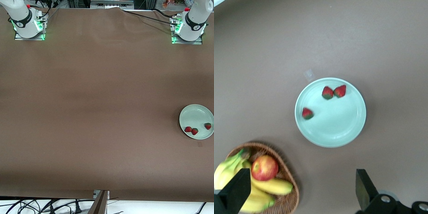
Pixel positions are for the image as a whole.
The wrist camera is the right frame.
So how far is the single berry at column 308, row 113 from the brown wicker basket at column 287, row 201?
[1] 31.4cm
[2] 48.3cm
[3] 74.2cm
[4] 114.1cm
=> [1]
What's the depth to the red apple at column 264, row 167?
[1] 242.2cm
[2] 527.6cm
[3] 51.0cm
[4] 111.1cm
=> [3]
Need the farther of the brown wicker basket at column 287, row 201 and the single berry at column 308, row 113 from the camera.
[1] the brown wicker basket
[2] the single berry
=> [1]
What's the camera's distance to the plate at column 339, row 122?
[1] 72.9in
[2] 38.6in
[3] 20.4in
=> [3]
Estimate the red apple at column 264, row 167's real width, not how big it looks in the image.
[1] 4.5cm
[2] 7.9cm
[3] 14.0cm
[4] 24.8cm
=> [2]
